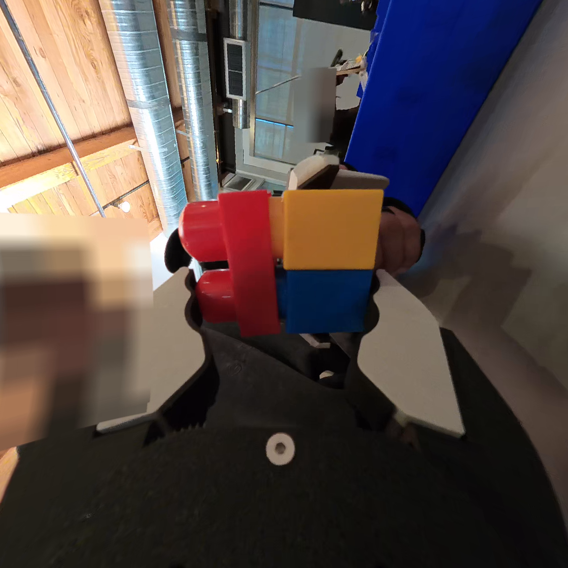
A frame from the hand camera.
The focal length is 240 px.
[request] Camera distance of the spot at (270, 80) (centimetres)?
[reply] 432.3 centimetres.
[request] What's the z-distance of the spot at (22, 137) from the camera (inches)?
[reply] 79.2 inches.
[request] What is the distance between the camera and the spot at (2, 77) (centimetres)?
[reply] 179.3 centimetres.
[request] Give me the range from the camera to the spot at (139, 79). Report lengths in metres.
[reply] 2.226 metres.
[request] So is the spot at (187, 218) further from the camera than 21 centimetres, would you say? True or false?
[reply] False.
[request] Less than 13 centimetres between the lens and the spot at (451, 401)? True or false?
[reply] True.
